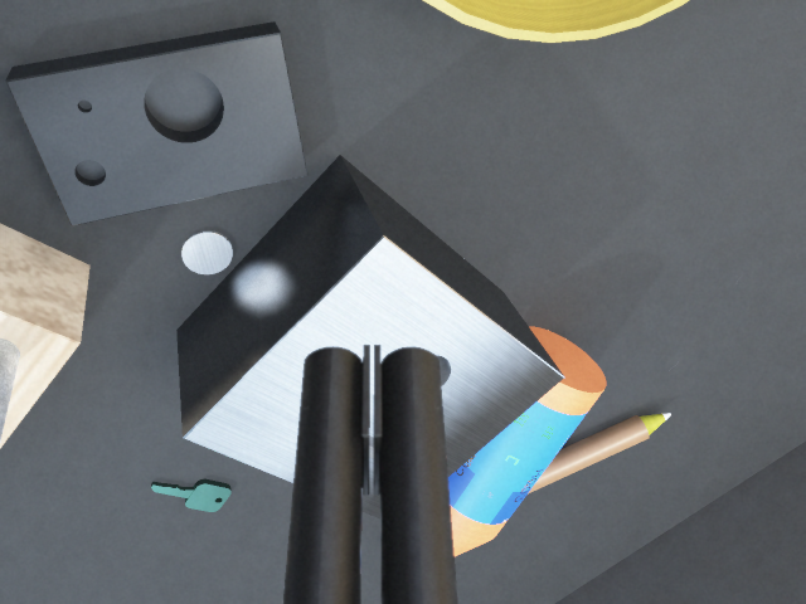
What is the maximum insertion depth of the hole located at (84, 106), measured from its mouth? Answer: 3 mm.
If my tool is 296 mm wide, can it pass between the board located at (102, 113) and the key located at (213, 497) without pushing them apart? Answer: No.
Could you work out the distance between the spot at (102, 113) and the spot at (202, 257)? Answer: 72 mm.
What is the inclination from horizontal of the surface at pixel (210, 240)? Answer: 1 deg.
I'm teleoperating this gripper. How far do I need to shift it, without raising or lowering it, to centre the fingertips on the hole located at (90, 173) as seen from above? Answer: 66 mm.
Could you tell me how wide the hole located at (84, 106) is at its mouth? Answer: 4 mm.
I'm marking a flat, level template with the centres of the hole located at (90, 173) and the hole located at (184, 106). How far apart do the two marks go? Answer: 40 mm.
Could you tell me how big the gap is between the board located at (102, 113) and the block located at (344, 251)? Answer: 10 mm.
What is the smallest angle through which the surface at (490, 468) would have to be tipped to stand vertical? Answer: 48 deg.
